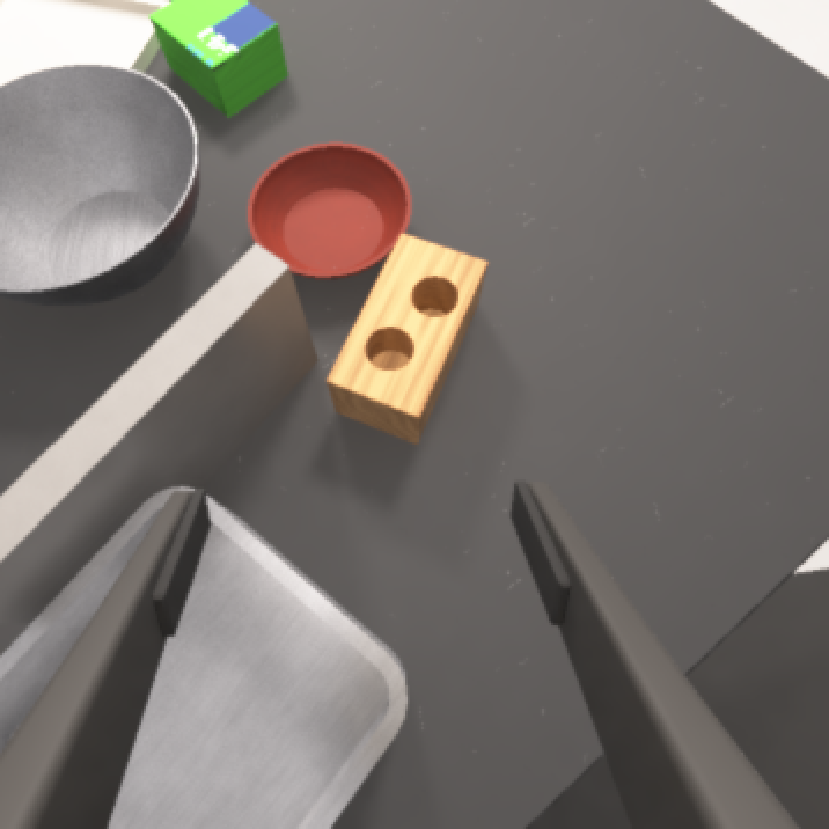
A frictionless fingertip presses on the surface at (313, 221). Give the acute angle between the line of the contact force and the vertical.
0 deg
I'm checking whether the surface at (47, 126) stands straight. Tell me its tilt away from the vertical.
27 deg
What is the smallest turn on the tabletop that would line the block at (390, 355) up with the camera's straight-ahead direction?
20 deg
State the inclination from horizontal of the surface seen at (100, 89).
73 deg
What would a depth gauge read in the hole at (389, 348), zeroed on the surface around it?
2.9 cm
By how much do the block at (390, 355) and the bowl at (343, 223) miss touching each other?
0.6 cm
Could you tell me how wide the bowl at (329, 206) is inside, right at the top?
9.9 cm
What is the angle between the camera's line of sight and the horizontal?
70 deg
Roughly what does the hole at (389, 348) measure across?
2.7 cm
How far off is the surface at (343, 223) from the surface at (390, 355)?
11.0 cm
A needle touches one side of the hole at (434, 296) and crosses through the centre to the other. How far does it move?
2.7 cm
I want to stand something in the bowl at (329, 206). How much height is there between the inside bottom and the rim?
2.2 cm
